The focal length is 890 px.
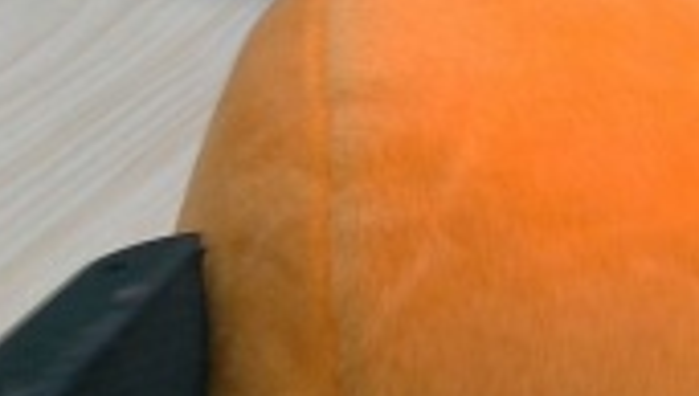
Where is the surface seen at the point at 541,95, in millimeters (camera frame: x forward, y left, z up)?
(80, -18, 9)

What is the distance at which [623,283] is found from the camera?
75 mm

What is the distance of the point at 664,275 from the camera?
0.247ft

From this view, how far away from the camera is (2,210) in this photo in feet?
0.819

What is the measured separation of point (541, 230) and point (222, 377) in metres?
0.034

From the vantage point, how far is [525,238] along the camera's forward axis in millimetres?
76

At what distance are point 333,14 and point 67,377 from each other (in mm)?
43

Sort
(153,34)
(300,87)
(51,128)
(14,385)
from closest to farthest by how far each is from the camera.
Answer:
1. (14,385)
2. (300,87)
3. (51,128)
4. (153,34)

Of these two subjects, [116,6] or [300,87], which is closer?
[300,87]

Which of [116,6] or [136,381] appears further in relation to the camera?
[116,6]

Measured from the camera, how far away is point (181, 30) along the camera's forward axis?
1.023 ft

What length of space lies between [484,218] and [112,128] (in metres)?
0.213

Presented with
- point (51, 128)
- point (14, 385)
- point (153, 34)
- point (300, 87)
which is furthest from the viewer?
point (153, 34)

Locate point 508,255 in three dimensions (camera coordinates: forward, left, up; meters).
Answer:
(0.076, -0.014, -0.005)

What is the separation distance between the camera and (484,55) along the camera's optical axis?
8.3 centimetres

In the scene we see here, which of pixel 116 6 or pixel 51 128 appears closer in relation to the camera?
pixel 51 128

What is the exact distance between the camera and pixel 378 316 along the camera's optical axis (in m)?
0.078

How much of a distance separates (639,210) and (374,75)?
27 millimetres

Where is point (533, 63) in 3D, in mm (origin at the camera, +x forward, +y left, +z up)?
(82, -17, 13)

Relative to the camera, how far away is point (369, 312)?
7.8cm

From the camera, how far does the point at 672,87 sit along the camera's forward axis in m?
0.081
